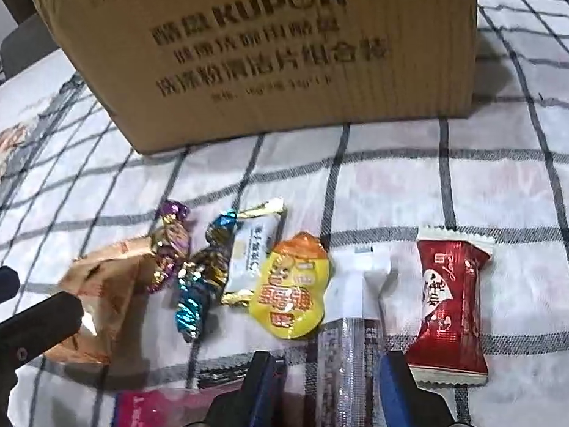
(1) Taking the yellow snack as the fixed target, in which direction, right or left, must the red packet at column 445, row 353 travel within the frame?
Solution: left
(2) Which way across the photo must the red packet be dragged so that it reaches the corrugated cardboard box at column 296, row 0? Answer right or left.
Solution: left
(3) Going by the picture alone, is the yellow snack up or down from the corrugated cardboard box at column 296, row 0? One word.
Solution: down
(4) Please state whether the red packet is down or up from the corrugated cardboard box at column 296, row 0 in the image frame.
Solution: down
